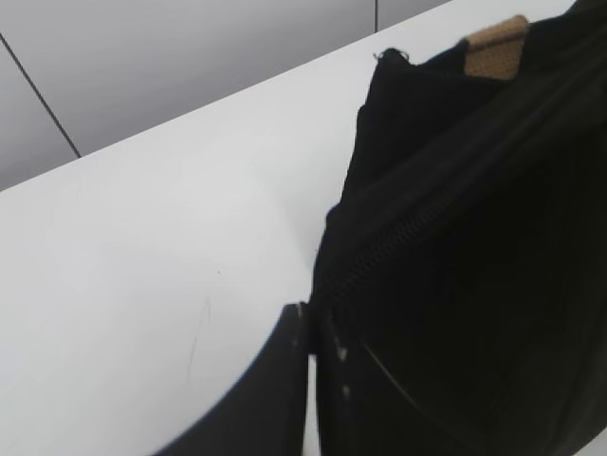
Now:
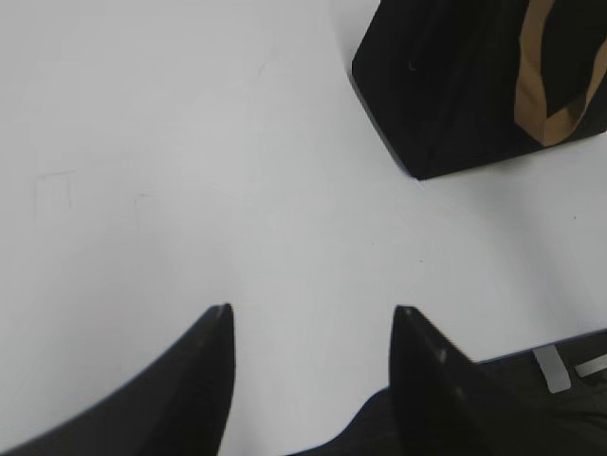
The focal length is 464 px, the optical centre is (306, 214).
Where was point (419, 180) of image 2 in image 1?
out of view
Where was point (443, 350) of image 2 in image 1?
on the gripper
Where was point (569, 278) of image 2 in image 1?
out of view
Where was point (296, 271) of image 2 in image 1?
out of view
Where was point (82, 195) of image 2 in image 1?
out of view
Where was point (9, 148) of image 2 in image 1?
out of view
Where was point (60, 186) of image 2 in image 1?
out of view
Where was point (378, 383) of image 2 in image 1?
out of view
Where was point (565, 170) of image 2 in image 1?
out of view
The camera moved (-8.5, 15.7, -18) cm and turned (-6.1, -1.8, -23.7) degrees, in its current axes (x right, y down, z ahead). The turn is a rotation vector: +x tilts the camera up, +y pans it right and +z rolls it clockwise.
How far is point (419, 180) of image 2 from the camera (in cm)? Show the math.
Same point in image 1: out of view, so can't triangulate
Depth ~ 43.3 cm
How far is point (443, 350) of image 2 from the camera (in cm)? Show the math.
Same point in image 1: it moves with the camera, so can't triangulate
Depth ~ 9.4 cm
